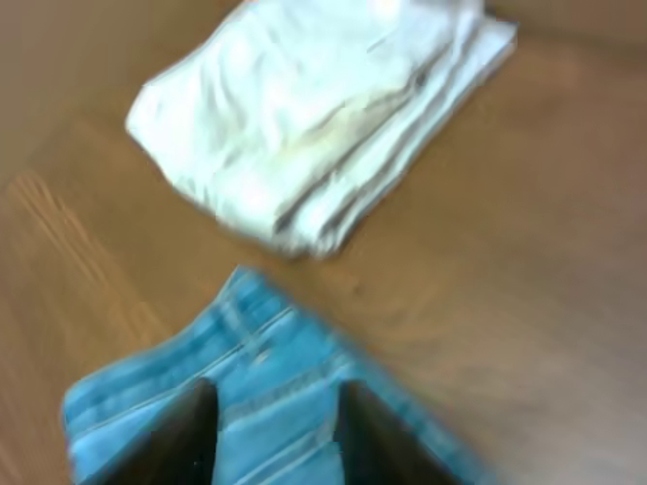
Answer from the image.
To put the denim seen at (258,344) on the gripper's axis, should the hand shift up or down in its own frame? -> Down.
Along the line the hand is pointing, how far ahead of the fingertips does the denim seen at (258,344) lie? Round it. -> 16 cm.
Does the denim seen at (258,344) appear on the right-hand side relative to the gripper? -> Nope.
